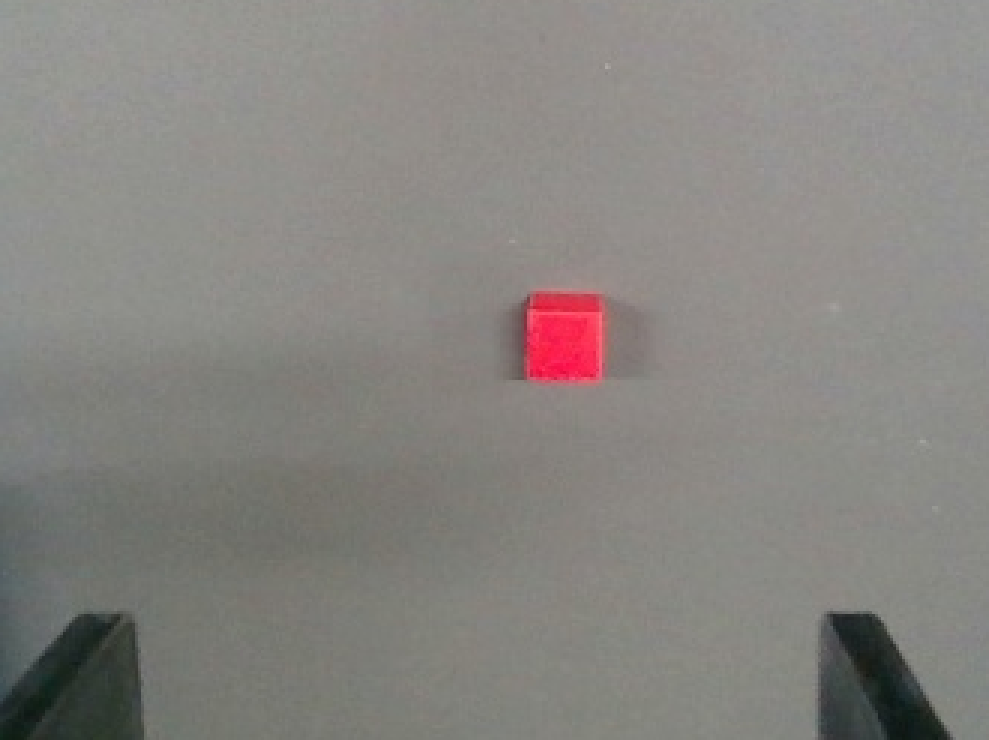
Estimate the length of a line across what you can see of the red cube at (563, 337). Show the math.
Real span ≈ 3.9 cm
Endpoints: (522, 337), (603, 337)
Apparent span = 603 − 522 = 81 px
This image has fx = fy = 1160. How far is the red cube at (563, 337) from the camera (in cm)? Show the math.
Depth = focal length × real span / apparent span = 1160 × 3.9 / 81 = 55.9 cm
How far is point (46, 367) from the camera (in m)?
0.602
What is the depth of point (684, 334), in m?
0.596
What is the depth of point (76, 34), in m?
0.568
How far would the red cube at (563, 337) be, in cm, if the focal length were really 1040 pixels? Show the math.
Depth = focal length × real span / apparent span = 1040 × 3.9 / 81 = 50.1 cm
